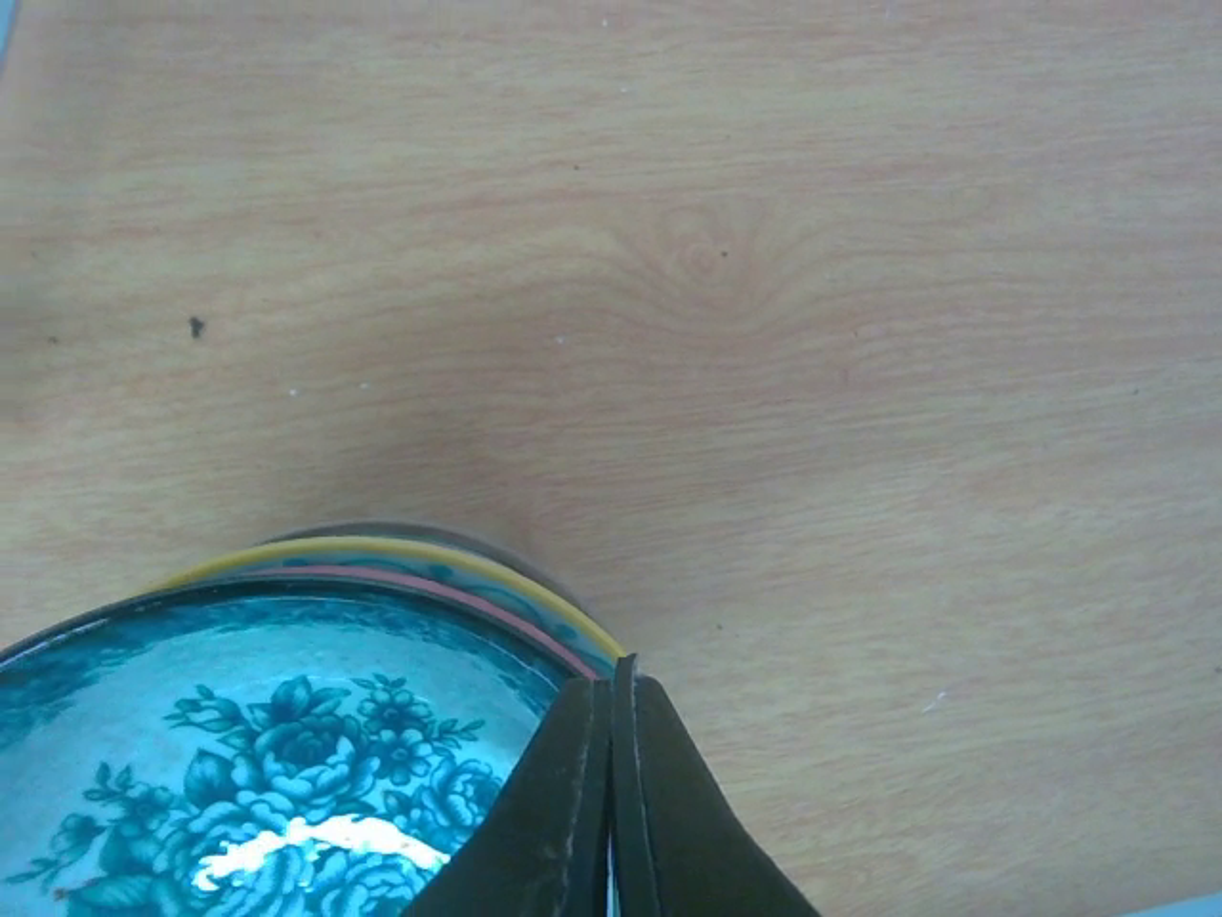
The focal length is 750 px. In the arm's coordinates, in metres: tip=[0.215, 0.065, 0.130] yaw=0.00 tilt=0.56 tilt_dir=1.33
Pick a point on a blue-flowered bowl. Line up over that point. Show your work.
Blue-flowered bowl: at (239, 746)
Spot straight below the gripper: (610, 719)
Gap right in the image ~ -0.055 m
Gap up in the image ~ -0.011 m
Image right, in the arm's axes = (cos(yaw), sin(yaw)) = (cos(0.00), sin(0.00)) = (1.000, 0.000)
Image up, in the arm's axes = (-sin(yaw), cos(yaw)) = (0.000, 1.000)
Move = gap right * image right + gap up * image up = -0.055 * (1.000, 0.000) + (-0.011) * (0.000, 1.000) = (-0.055, -0.011) m
Goal = tip + move = (0.215, 0.065) + (-0.055, -0.011) = (0.160, 0.054) m
Length of the move = sqrt((-0.055)**2 + (-0.011)**2) = 0.056 m
Lined up already (within 0.02 m)? 0.056 >= 0.02, so no
